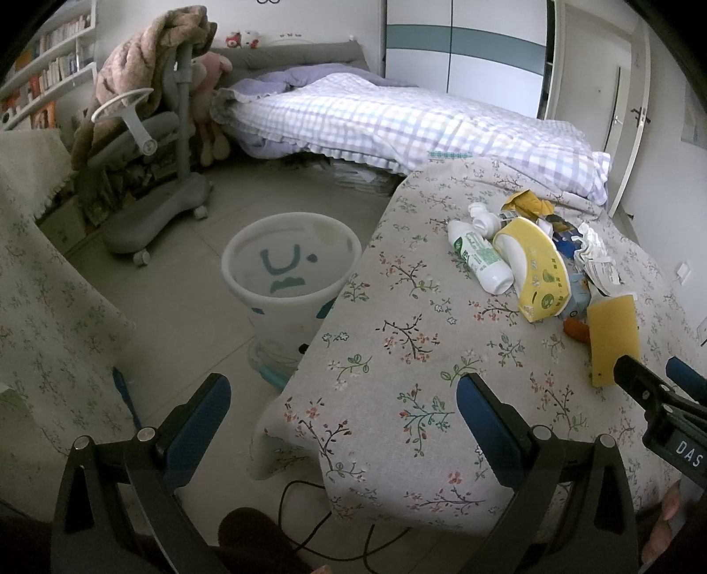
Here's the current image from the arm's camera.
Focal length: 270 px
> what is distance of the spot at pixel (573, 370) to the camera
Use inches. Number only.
7.6
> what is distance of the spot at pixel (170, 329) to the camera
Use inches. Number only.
24.1
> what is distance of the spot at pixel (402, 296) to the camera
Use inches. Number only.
10.5
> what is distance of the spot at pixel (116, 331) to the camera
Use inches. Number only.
16.8
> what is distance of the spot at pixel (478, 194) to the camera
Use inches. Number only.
17.0
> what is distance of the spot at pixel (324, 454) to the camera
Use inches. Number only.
6.7
